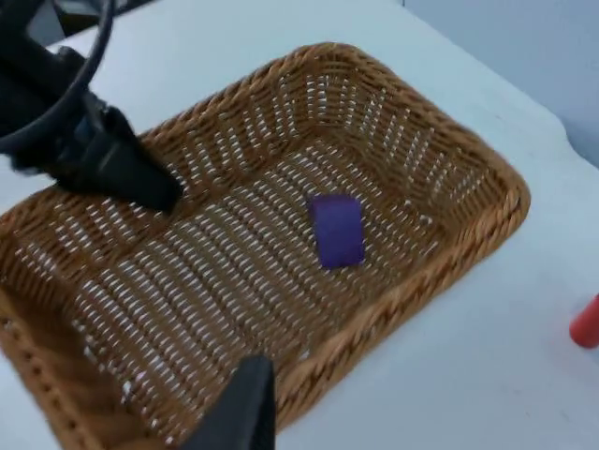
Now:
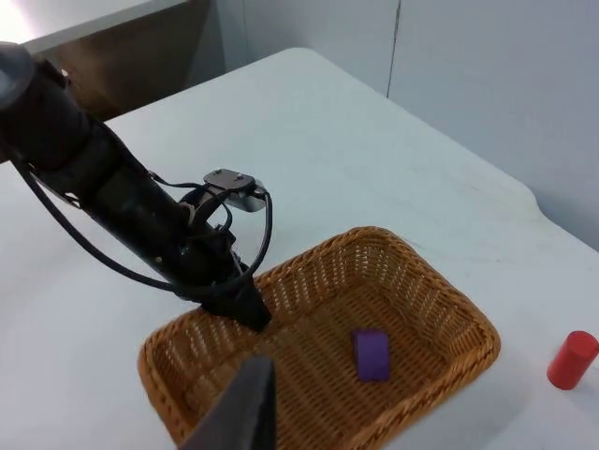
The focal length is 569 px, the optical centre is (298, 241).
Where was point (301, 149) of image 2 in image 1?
hidden
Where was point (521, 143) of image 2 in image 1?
[556, 67]
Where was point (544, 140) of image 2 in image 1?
[583, 64]
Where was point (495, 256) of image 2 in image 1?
hidden
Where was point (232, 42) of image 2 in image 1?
out of view
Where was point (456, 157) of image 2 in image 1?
[480, 80]
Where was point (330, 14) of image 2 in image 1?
out of view
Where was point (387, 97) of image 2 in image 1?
[404, 6]
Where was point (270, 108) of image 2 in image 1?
[273, 18]
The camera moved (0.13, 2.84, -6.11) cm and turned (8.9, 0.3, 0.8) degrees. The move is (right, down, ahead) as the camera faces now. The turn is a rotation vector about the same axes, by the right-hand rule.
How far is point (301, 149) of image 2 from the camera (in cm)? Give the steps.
In image 1: hidden, so can't triangulate
Depth ≈ 82.9 cm
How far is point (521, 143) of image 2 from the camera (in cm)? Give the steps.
In image 1: (556, 67)
Lens distortion: small
Corrected for the turn = (556, 67) rotated by (-8.9, -0.3, -0.8) degrees = (542, 157)
Shift in x = 542 - 521 = 21 px
Pixels from centre = 542 - 298 = 244 px
Depth = (focal length * move right - pixels from centre * move ahead) / shift = (569 * 0.13 - 244 * (-6.11)) / 21 = (73.97 - (-1490.84)) / 21 = 1564.81 / 21 = 74.5 cm
